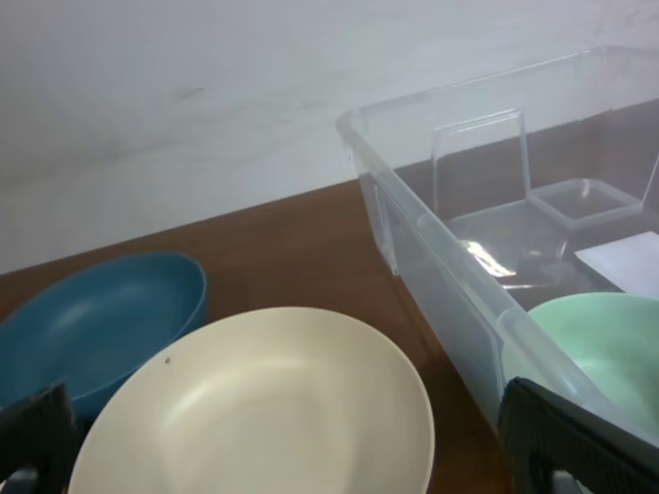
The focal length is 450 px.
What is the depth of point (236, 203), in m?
0.619
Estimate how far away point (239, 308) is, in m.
0.428
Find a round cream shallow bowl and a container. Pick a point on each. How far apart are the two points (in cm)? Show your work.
Round cream shallow bowl: at (278, 406), depth ≈ 31.2 cm
Container: at (542, 169), depth ≈ 46.6 cm
Offset in the image plane ≈ 33.6 cm
Depth offset = 46.6 − 31.2 = 15.4 cm
Total distance = √(offset in the image plane² + depth offset²) = √(33.6² + 15.4²) = 37.0 cm
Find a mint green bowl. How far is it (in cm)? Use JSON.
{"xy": [645, 345], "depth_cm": 25.2}
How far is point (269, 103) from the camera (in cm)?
56.2
